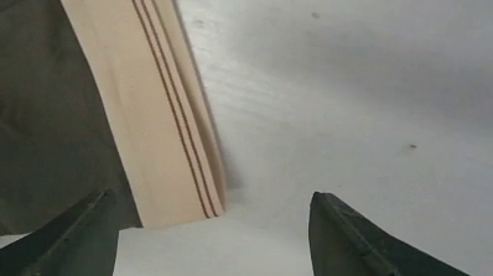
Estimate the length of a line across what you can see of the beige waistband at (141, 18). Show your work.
Actual span: about 4.2 cm
Edge pixels: (78, 38), (176, 7)
Span in pixels = sqrt((176 - 78)^2 + (38 - 7)^2) = 103 px
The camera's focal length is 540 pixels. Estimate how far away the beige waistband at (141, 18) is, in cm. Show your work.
Distance = focal length * actual span / span in pixels = 540 * 4.2 / 103 = 22.0 cm
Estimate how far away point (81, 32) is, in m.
0.216
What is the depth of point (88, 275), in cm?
11.4
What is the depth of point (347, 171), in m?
0.220
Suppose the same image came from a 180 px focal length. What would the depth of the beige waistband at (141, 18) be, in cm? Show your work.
Distance = focal length * actual span / span in pixels = 180 * 4.2 / 103 = 7.3 cm
